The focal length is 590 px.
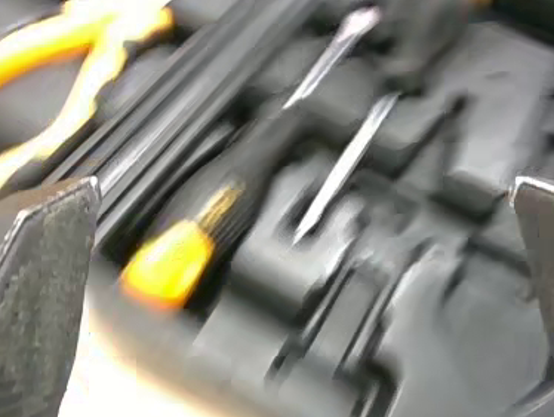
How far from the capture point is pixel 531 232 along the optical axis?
0.315 feet

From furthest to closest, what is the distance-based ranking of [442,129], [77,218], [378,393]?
[442,129] → [378,393] → [77,218]

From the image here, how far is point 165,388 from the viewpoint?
0.17 metres

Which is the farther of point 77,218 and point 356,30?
point 356,30

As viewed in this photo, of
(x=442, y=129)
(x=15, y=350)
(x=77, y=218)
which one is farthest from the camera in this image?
(x=442, y=129)

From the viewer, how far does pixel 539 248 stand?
0.305 ft

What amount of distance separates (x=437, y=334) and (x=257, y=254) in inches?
2.40

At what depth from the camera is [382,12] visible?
270 millimetres

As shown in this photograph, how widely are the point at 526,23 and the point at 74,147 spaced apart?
0.21m

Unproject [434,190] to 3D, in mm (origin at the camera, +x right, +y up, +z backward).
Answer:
(58, 7, -217)

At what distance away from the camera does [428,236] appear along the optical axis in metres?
0.20

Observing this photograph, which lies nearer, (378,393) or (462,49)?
(378,393)

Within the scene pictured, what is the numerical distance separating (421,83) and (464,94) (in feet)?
0.06

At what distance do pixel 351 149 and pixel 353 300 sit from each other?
0.06m

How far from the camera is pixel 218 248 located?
0.18m

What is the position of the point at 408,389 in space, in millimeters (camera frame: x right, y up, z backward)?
(38, -52, -165)

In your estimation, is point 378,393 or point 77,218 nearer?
point 77,218

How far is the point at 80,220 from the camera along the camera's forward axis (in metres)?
0.09

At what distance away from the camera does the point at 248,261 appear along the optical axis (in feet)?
0.60

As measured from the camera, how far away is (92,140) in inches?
8.01

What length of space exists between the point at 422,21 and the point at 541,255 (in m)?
0.20

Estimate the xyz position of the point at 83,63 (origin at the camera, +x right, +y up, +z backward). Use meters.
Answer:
(-0.076, 0.057, -0.230)
